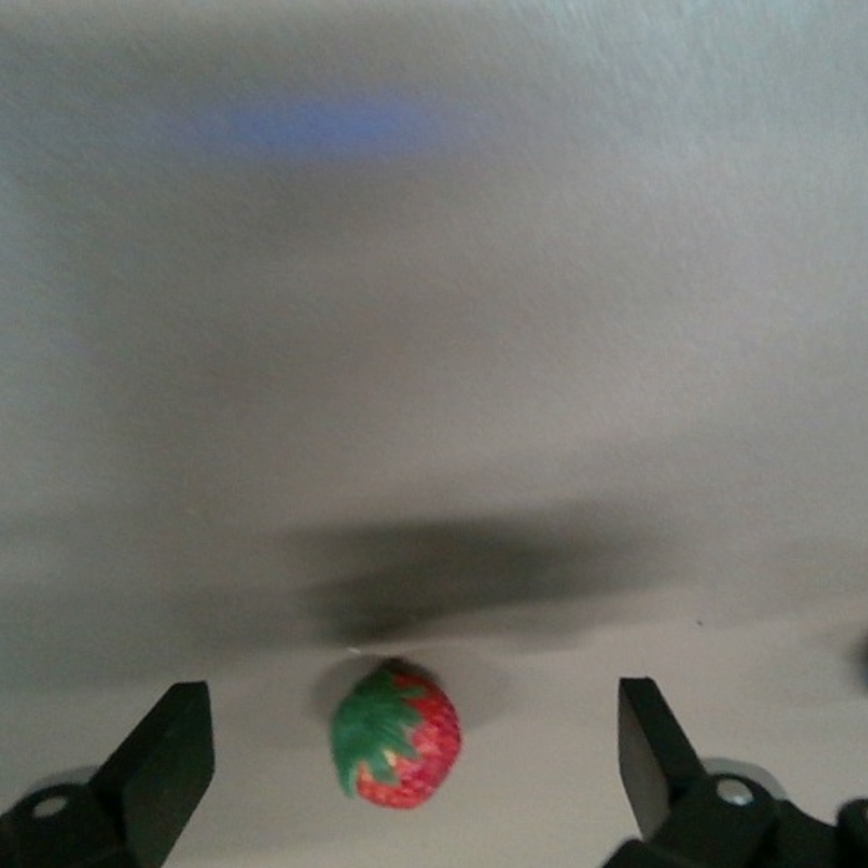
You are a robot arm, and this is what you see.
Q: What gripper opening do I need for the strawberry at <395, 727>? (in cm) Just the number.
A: 3.0
